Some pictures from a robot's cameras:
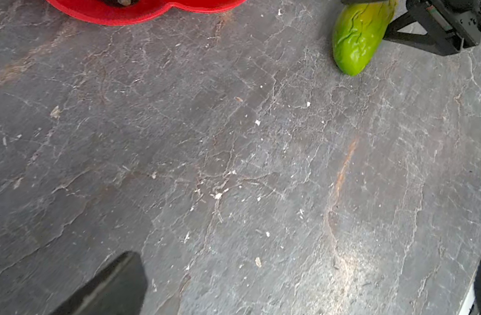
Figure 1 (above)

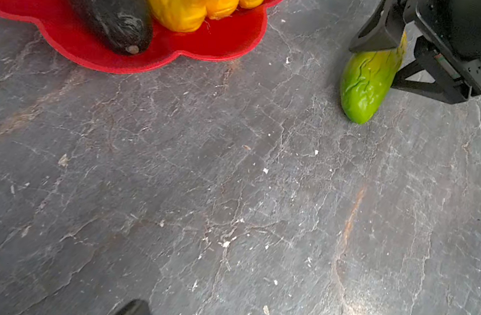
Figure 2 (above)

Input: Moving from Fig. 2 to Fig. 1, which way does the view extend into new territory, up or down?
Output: Down.
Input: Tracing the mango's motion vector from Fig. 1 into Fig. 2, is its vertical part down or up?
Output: Down.
